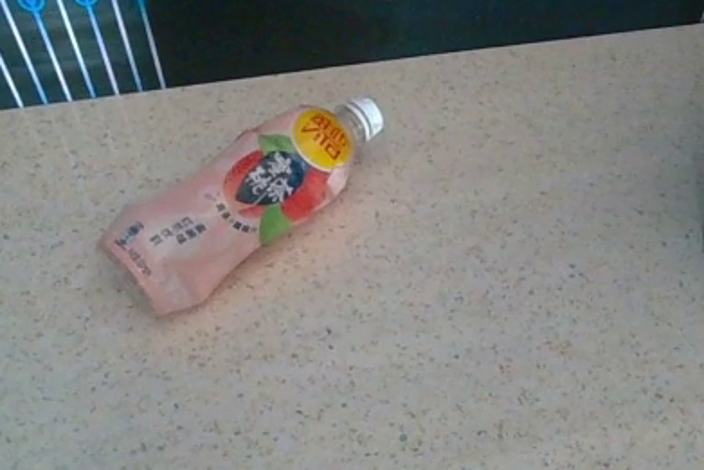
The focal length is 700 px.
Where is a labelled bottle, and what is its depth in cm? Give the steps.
Location: (177, 242)
Edges: (221, 153), (283, 233)
Apparent span = sqrt((283 - 221)**2 + (233 - 153)**2) = 101 px
Physical span ~ 6.3 cm
Depth = focal length * physical span / apparent span = 700 * 6.3 / 101 = 43.7 cm
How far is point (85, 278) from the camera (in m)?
0.45
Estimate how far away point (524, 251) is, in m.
0.48
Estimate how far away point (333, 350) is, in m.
0.42
